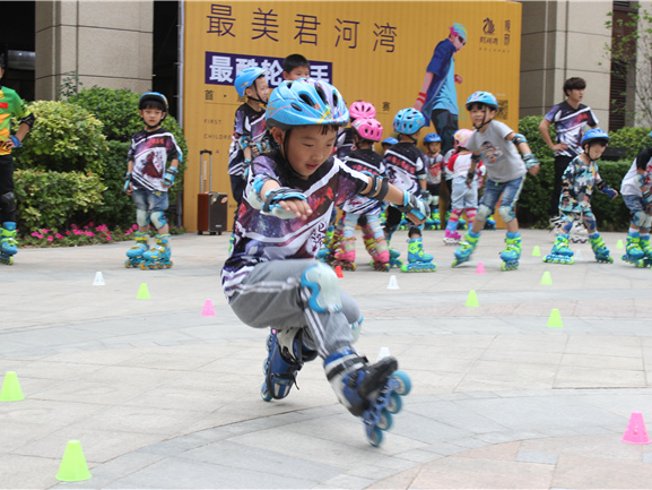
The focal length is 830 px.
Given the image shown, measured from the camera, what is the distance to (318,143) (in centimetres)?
410

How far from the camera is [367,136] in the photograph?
10.4 meters

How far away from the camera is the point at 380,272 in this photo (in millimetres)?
10685

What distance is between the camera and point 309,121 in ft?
13.1

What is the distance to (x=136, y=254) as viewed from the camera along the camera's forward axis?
34.2 feet

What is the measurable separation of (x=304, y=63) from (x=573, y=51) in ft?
43.4

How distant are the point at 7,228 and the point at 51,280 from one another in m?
1.53

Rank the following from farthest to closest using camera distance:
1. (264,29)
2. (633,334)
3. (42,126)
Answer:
(264,29), (42,126), (633,334)

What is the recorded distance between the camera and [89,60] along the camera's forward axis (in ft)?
50.8

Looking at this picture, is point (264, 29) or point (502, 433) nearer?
point (502, 433)

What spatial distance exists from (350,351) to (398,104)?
1453cm

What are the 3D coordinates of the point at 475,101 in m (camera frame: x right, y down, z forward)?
(1.91, -1.84, 10.69)

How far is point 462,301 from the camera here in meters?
8.21

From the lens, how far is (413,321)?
698 cm

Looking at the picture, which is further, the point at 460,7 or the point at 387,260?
the point at 460,7

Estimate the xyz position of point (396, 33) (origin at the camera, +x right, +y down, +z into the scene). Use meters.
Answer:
(1.50, -4.52, 17.79)

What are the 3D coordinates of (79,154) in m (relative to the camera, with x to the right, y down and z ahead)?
(-4.03, -1.48, 13.59)

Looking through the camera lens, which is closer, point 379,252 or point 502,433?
point 502,433

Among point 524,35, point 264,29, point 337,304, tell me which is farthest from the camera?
point 524,35

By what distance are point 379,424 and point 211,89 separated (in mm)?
12631

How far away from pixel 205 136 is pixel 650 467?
12927 mm

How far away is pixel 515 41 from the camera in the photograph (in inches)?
759

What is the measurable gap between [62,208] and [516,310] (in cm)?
809
